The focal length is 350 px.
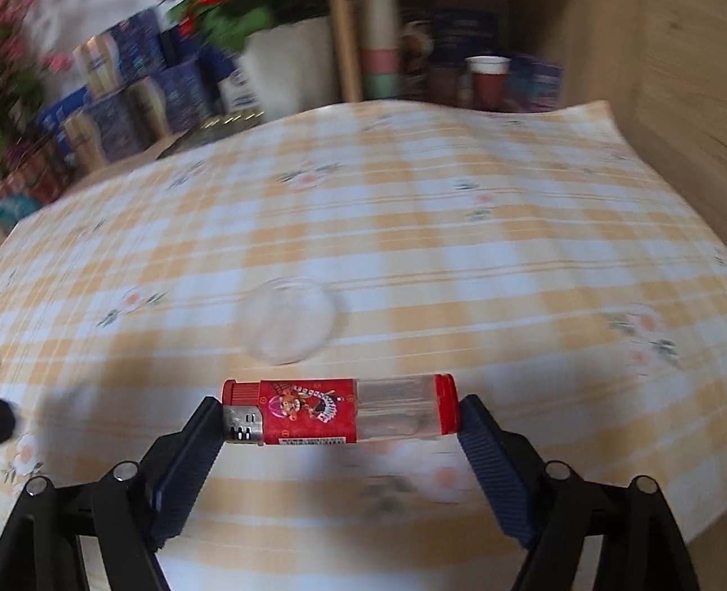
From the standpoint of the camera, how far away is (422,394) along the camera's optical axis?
117mm

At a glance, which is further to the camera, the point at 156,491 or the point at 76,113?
the point at 76,113

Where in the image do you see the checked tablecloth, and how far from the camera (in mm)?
[454,232], 268 mm

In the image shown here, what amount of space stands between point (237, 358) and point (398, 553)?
0.476 feet

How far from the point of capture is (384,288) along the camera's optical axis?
232mm

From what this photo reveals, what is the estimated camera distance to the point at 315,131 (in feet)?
1.469

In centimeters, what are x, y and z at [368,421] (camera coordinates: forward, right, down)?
(11.0, 0.2, 4.2)

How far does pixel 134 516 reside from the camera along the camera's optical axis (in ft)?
0.164

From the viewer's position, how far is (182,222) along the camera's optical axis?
317 millimetres

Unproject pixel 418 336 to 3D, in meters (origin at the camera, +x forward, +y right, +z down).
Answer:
(0.204, 0.033, 0.024)

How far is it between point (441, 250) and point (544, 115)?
0.443m

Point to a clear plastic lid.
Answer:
(289,320)

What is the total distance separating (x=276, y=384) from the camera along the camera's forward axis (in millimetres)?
114

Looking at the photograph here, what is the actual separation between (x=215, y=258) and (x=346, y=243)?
111 mm

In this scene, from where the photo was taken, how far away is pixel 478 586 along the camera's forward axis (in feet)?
0.352

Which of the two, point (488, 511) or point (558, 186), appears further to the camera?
point (558, 186)

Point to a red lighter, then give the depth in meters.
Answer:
(338, 411), 0.110 meters

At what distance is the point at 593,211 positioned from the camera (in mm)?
287

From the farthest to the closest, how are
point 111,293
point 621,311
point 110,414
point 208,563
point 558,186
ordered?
point 558,186, point 111,293, point 621,311, point 110,414, point 208,563

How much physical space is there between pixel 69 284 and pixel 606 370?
0.484 metres
